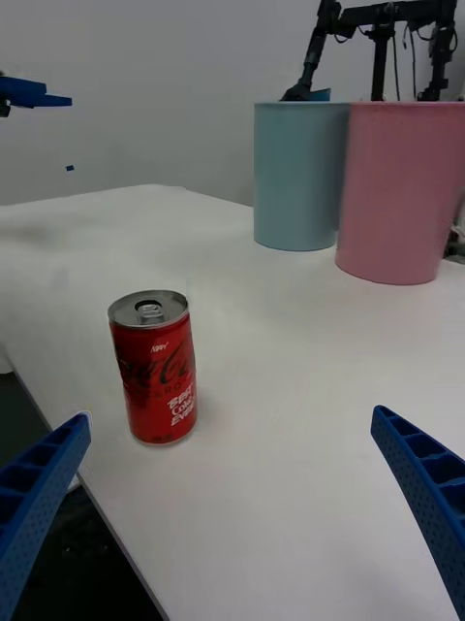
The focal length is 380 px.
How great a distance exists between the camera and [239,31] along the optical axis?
1.726 m

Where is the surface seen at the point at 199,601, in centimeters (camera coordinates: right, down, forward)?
(-1.5, 14.4, 18.9)

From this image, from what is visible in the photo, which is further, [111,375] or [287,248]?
[287,248]

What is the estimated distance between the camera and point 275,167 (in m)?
0.586

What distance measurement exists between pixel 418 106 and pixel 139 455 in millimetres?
451

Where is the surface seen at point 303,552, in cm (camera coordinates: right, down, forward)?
(4.2, 13.3, 20.9)

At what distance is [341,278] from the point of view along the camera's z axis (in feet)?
1.770

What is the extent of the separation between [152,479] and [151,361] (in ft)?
0.267

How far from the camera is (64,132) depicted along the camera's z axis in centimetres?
141.8

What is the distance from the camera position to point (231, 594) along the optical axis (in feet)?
0.627

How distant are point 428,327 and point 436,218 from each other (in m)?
0.151

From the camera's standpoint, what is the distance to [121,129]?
1.552 m

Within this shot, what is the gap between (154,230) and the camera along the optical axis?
2.422 feet

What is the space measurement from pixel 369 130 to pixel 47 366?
45.1 centimetres

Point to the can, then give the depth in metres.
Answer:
[154,370], 0.241 metres

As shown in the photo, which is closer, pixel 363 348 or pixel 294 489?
pixel 294 489

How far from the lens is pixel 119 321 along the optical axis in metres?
0.233

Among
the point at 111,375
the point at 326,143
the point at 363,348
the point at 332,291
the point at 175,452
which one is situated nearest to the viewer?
the point at 175,452
